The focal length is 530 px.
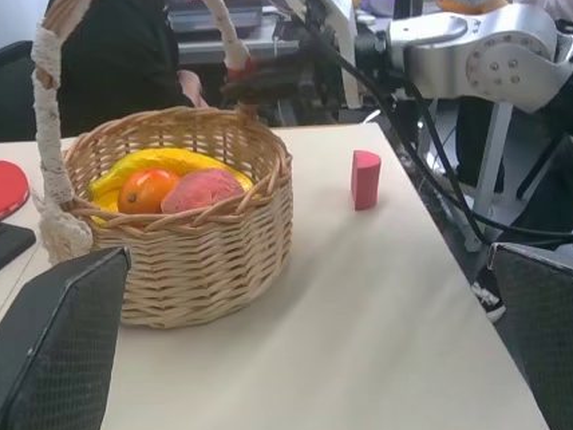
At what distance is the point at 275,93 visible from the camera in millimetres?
439

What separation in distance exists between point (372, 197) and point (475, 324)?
0.189m

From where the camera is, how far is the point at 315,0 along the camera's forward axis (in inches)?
14.93

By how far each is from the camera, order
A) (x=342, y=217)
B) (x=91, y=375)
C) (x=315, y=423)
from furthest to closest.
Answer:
1. (x=342, y=217)
2. (x=315, y=423)
3. (x=91, y=375)

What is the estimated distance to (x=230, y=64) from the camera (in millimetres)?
430

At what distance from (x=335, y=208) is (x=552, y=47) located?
0.261 meters

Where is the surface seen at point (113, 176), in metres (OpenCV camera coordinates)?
(-0.155, -0.035, 0.464)

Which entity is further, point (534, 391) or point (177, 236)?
point (177, 236)

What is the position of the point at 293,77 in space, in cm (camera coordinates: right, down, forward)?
(0.5, -10.9, 42.2)

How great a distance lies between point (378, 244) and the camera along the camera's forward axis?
0.512 meters

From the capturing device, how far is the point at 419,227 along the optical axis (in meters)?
0.539

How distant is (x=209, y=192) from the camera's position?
0.415 m

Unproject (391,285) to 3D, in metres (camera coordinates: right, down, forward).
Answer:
(0.089, 0.061, 0.456)

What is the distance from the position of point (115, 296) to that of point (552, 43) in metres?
0.376

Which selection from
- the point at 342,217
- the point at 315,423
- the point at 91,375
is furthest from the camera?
the point at 342,217

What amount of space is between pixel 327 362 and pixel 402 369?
0.053m

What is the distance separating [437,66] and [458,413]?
241 mm

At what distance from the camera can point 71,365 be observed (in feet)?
0.225

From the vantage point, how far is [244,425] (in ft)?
1.102

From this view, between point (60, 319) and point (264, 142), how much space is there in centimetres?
41.6

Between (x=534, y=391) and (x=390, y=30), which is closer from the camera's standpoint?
(x=534, y=391)

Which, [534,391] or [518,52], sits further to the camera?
[518,52]

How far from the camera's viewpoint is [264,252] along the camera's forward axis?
41.3 centimetres
